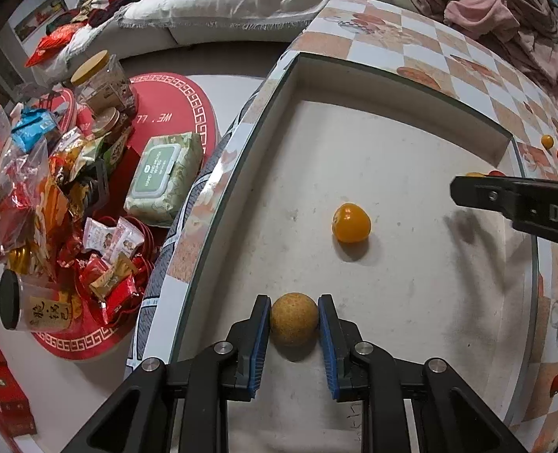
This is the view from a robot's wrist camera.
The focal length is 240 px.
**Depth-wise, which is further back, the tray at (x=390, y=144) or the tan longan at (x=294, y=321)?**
the tray

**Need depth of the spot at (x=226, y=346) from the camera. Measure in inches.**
around 3.0 in

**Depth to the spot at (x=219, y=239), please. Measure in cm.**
around 12.2 cm

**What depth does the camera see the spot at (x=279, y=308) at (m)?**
around 0.108 m

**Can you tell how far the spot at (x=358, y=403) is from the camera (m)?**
around 0.104 m

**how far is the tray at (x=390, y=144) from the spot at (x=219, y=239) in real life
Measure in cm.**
around 14.0 cm

